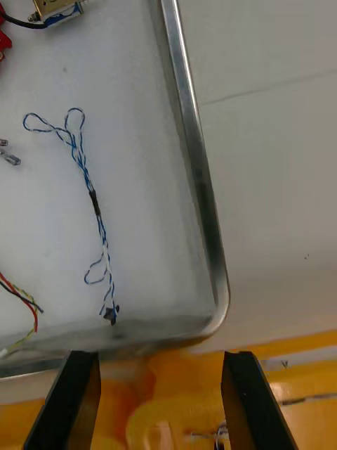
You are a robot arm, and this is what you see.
The distance between the lens and the point at (x=207, y=149) is 22.2 centimeters.
The depth at the tray at (x=203, y=190) is 20.0 centimeters.
The estimated depth of the point at (x=165, y=322) from the camera is 22.3 centimeters.
From where the picture was taken, the point at (x=55, y=111) is about 21.7 centimeters away.
